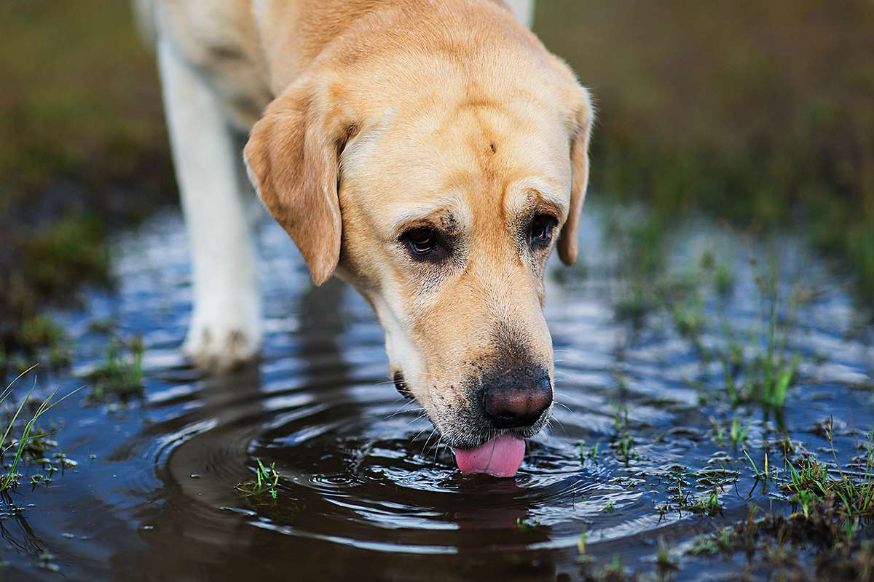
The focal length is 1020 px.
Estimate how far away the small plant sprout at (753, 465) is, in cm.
331.4
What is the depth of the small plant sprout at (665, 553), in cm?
275.6
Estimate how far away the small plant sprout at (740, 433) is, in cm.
367.0
